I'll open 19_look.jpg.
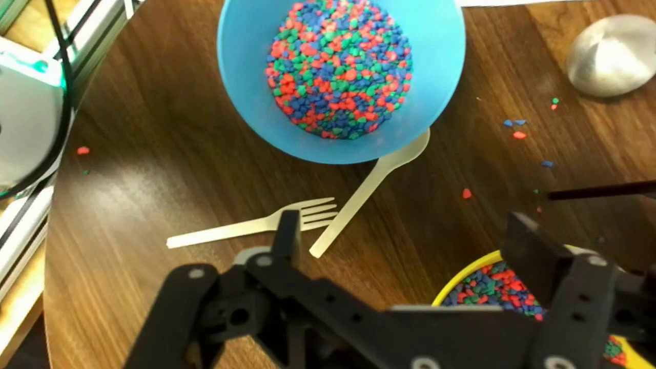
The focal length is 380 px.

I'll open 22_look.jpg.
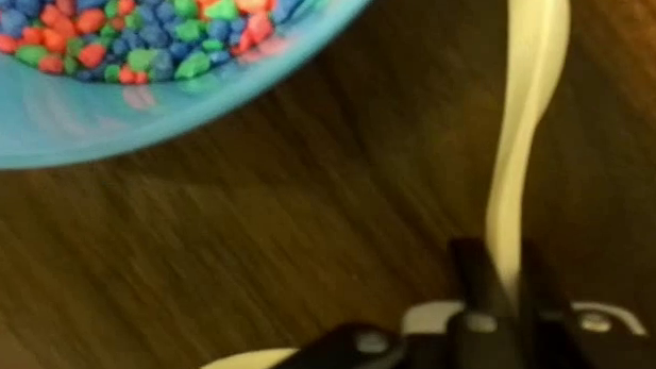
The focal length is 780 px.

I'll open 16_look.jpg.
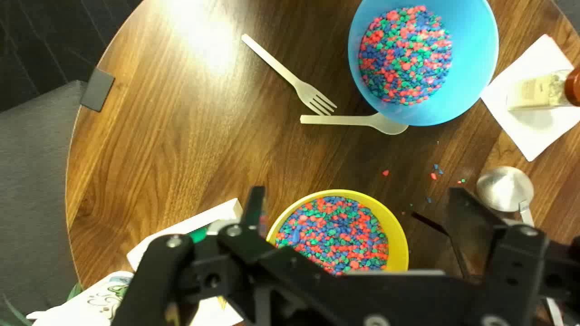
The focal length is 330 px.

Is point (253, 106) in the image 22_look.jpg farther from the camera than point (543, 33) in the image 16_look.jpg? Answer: no
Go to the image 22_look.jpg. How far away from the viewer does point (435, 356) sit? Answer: approx. 12.6cm
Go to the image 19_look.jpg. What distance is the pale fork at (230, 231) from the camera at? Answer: approx. 32.6cm
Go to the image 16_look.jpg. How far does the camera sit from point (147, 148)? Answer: approx. 43.5cm
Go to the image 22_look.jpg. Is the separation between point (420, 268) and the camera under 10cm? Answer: no
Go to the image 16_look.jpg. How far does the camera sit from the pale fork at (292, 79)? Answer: approx. 43.0cm
